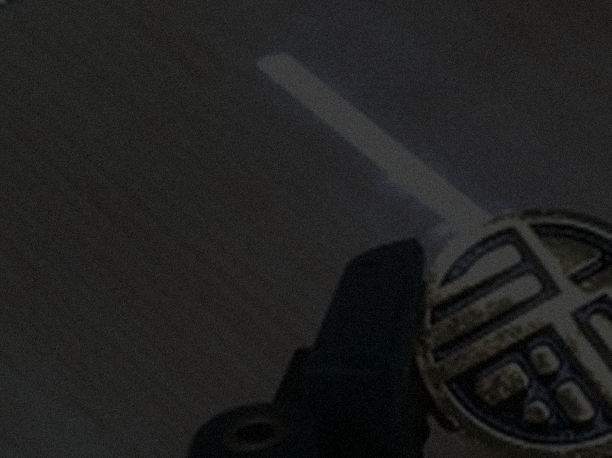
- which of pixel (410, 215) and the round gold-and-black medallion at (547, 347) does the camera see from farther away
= pixel (410, 215)
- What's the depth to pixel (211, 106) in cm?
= 20.5
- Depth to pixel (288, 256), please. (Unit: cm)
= 18.0
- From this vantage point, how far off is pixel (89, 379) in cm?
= 17.6
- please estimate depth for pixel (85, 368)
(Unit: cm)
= 17.7
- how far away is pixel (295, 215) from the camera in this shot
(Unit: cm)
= 18.5
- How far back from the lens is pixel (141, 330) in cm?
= 17.9
